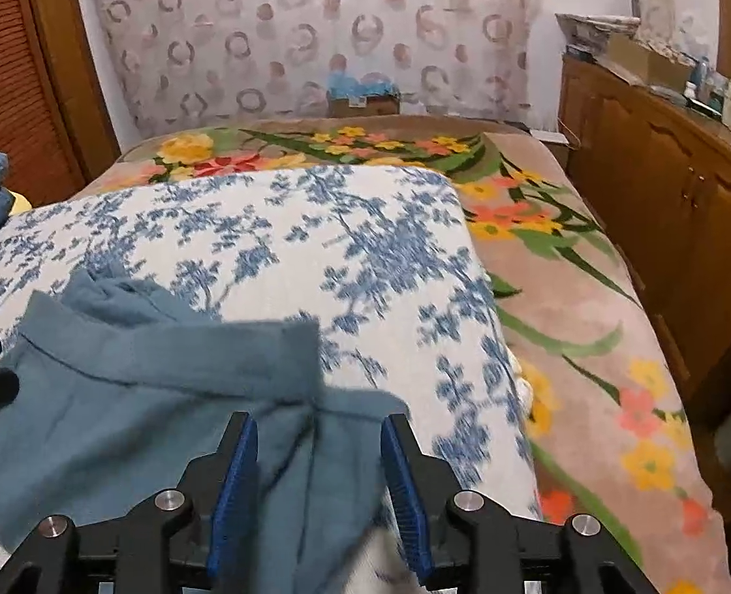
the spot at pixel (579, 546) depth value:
6.3 cm.
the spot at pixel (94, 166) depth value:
121.2 cm.
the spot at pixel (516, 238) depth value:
74.9 cm.
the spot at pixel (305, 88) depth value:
180.9 cm.
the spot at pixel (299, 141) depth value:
115.9 cm.
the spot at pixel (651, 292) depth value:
115.6 cm.
